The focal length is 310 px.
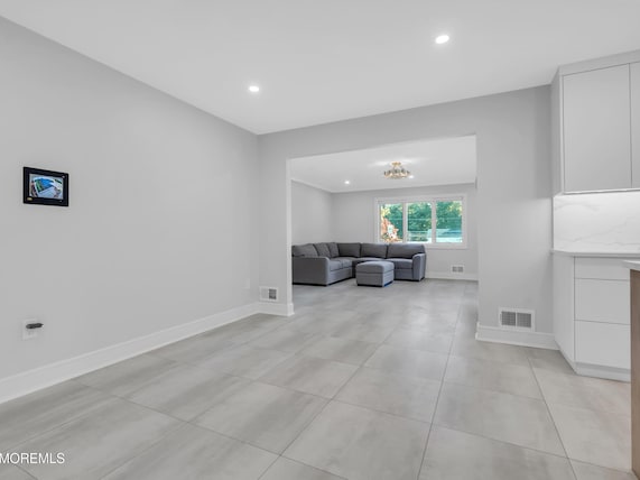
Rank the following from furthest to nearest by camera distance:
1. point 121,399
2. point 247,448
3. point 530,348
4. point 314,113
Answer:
point 314,113
point 530,348
point 121,399
point 247,448

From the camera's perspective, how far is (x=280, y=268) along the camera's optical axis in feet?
14.1

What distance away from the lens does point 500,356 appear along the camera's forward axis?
286cm

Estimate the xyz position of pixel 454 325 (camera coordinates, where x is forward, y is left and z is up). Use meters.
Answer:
(3.82, -1.61, -1.03)

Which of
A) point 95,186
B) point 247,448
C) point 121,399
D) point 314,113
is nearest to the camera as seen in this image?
point 247,448

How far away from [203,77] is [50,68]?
3.66 ft

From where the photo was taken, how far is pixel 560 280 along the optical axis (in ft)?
9.17

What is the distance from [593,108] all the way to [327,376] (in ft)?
10.2

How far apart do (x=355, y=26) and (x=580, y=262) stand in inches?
96.5

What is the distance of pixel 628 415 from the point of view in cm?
190

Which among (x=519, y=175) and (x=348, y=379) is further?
(x=519, y=175)

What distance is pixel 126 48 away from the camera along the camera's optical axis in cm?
242

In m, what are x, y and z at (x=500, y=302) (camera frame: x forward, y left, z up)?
(3.24, -1.83, -0.63)

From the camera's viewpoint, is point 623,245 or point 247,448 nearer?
point 247,448

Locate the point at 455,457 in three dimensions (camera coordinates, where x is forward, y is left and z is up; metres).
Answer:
(1.54, -0.66, -1.05)

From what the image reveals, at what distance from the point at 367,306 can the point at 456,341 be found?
1748 millimetres

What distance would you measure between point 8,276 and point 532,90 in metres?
4.62

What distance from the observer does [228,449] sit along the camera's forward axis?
1.58m

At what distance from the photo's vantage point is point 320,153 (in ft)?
13.5

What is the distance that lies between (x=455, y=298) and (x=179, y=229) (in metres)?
4.55

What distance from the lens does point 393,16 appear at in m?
2.11

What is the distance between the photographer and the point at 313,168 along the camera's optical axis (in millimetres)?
6545

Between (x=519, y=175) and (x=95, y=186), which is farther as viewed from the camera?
(x=519, y=175)
